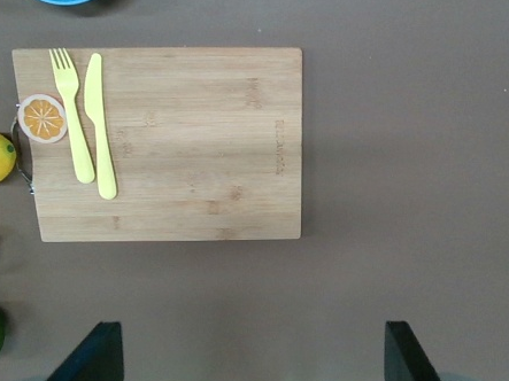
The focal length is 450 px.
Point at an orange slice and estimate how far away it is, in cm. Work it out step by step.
Position in the image: (43, 123)
Edge pixels: (41, 94), (41, 142)
Apparent size = 142 − 94 = 48 px
Physical size ≈ 5.7 cm
Depth = focal length × physical size ÷ apparent size = 450 × 5.7 ÷ 48 = 53.4 cm
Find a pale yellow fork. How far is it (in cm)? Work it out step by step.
Position in the image: (66, 75)
Edge pixels: (60, 48), (87, 182)
Apparent size = √((87 − 60)² + (182 − 48)²) = 137 px
Physical size ≈ 15.8 cm
Depth = focal length × physical size ÷ apparent size = 450 × 15.8 ÷ 137 = 51.9 cm
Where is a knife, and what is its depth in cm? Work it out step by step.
Position in the image: (93, 77)
Edge pixels: (90, 60), (106, 198)
Apparent size = √((106 − 90)² + (198 − 60)²) = 139 px
Physical size ≈ 16.5 cm
Depth = focal length × physical size ÷ apparent size = 450 × 16.5 ÷ 139 = 53.4 cm
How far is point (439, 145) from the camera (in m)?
0.559
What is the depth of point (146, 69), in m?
0.510
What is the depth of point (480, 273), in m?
0.608
